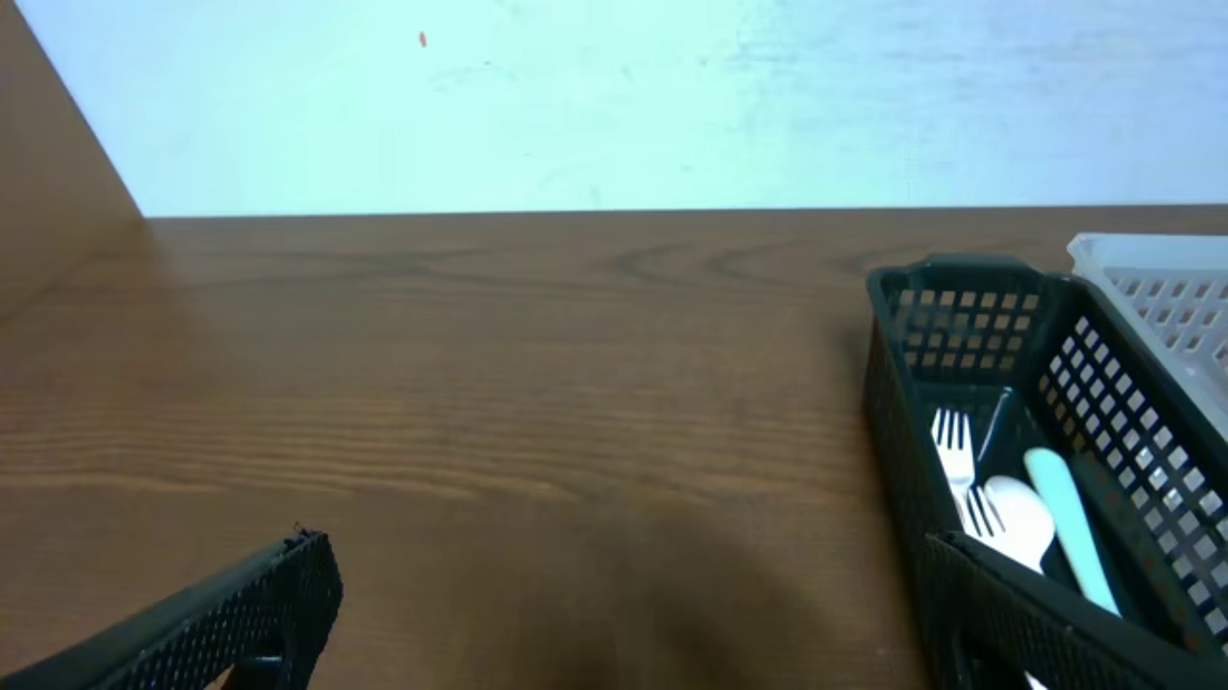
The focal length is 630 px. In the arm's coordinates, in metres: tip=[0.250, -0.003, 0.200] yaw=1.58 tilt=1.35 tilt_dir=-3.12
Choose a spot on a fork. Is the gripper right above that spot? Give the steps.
Fork: at (952, 430)
Where the gripper would land: below the image
Error right in the image ~ 0.199 m
Error up in the image ~ 0.211 m
Image right, in the arm's axes = (cos(yaw), sin(yaw)) = (cos(1.58), sin(1.58)) = (-0.009, 1.000)
Image up, in the arm's axes = (-sin(yaw), cos(yaw)) = (-1.000, -0.009)
Move = error right * image right + error up * image up = 0.199 * (-0.009, 1.000) + 0.211 * (-1.000, -0.009) = (-0.213, 0.197) m
Target = tip + move = (0.250, -0.003) + (-0.213, 0.197) = (0.037, 0.194) m
Length of the move = sqrt((-0.213)**2 + 0.197**2) = 0.290 m
Lined up (within 0.02 m)? 0.290 >= 0.02, so no
